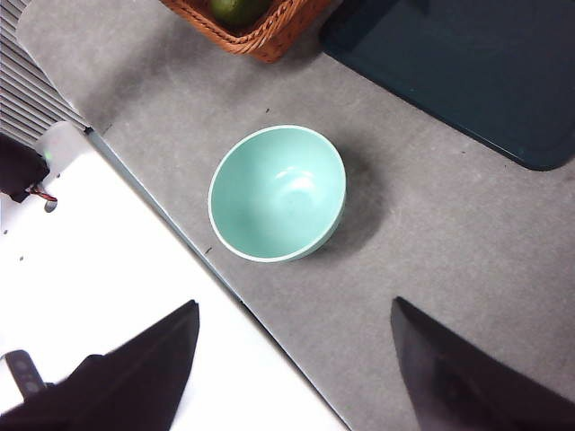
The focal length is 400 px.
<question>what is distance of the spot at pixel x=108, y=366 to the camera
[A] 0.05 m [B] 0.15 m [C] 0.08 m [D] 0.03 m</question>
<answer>[C] 0.08 m</answer>
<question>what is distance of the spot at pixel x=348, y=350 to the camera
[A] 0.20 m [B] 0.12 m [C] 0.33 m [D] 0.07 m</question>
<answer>[C] 0.33 m</answer>
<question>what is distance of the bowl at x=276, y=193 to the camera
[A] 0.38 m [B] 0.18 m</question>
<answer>[A] 0.38 m</answer>
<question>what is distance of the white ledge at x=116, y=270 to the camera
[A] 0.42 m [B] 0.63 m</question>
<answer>[A] 0.42 m</answer>
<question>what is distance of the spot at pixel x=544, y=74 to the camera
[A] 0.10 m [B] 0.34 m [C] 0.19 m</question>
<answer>[B] 0.34 m</answer>
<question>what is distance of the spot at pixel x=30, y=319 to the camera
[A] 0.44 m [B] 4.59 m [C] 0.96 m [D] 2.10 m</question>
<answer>[A] 0.44 m</answer>
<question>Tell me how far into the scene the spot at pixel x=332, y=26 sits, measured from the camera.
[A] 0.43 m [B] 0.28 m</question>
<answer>[A] 0.43 m</answer>
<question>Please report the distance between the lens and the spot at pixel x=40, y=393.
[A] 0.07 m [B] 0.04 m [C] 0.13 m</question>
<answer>[A] 0.07 m</answer>
